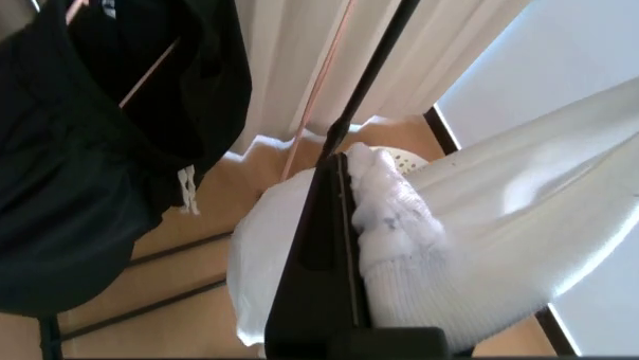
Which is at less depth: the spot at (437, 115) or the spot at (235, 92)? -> spot at (235, 92)
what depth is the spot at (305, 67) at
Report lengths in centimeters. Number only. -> 115
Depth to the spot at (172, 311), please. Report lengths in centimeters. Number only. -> 120
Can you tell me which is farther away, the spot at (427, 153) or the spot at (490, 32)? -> spot at (427, 153)
